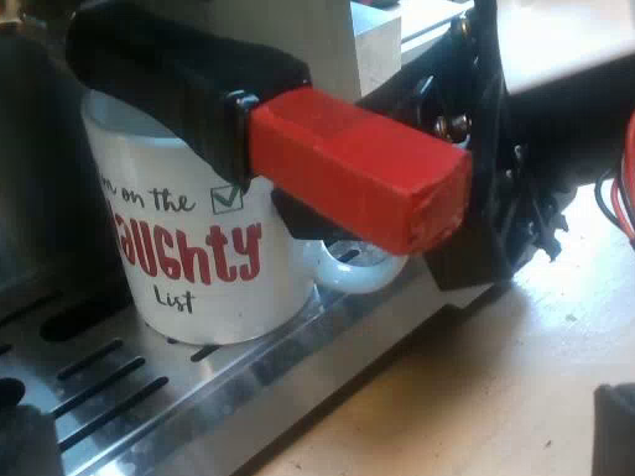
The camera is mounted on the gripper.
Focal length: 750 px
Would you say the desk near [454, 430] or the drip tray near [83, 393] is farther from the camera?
The desk sits farther back.
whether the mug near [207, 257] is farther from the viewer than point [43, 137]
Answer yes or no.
No
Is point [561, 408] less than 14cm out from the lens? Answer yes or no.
No
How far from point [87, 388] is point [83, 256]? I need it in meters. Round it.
Around 0.08m.
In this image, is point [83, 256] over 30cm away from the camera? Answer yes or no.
Yes
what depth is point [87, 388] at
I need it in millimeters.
I'd estimate 290mm.
